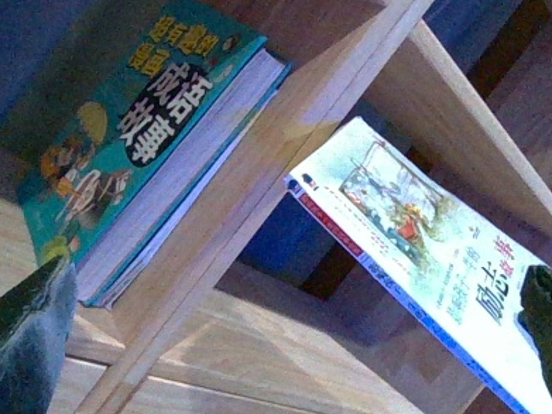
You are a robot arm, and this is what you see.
Input: How far is the teal book seen at (136, 150) laterally from where the fingertips are (mm)?
Output: 95 mm to the left
Input: How far past the fingertips, in the pointing direction, is the teal book seen at (136, 150) (mm)?
Output: roughly 309 mm
